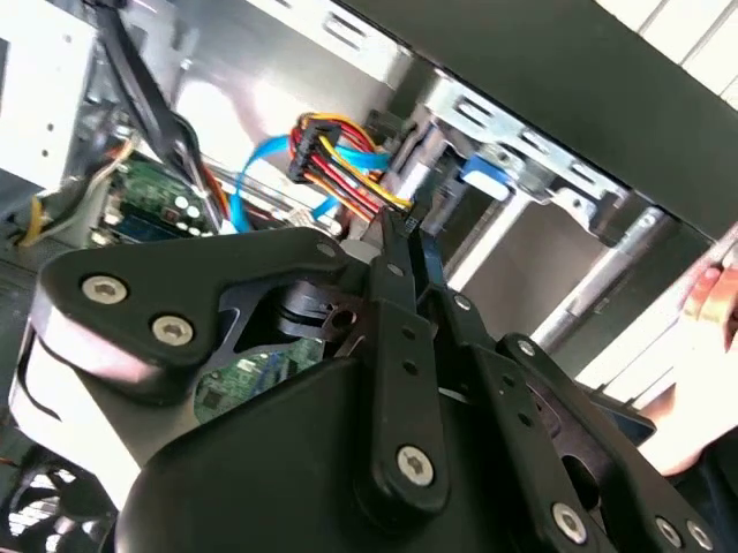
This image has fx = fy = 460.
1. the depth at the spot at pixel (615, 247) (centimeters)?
The depth is 17.1 cm.
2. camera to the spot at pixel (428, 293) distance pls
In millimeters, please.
I'd say 132 mm.
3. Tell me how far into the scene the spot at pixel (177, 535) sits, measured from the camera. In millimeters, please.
Roughly 51 mm from the viewpoint.
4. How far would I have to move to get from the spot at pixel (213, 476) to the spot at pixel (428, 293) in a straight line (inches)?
Looks like 3.4 in.
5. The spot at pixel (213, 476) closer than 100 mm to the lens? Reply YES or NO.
YES
